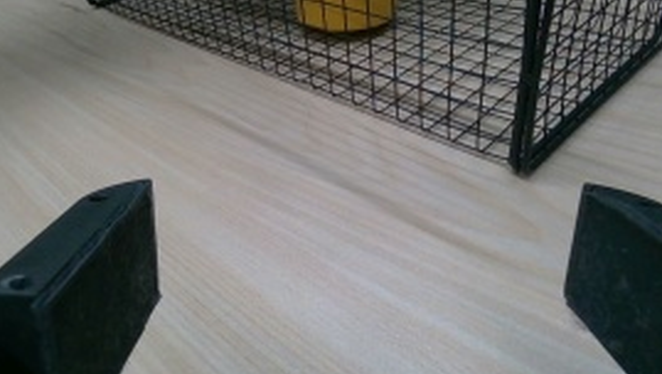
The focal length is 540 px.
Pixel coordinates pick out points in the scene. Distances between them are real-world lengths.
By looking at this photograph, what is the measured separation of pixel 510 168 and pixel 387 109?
2.57 inches

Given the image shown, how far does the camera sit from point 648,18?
0.26 meters

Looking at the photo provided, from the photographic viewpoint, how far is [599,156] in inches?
8.19

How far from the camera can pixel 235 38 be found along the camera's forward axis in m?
0.33

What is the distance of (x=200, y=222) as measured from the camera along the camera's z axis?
199 millimetres

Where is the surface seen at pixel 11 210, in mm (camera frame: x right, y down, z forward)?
(-134, 10, 217)

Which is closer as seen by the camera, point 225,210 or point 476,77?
point 225,210

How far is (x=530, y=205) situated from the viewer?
0.19 meters

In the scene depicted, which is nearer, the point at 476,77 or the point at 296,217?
the point at 296,217

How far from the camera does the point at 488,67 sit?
0.877 feet

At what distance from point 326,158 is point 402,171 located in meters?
0.03

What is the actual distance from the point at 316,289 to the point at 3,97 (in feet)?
0.79

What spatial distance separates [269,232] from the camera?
19.2 cm

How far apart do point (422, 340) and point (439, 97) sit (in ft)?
0.44

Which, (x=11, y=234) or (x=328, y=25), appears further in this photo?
(x=328, y=25)

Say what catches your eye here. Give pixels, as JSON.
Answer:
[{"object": "wire basket", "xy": [527, 47]}]

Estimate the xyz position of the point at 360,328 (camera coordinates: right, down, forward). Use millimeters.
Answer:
(8, 41, 157)

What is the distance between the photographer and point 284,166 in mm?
222
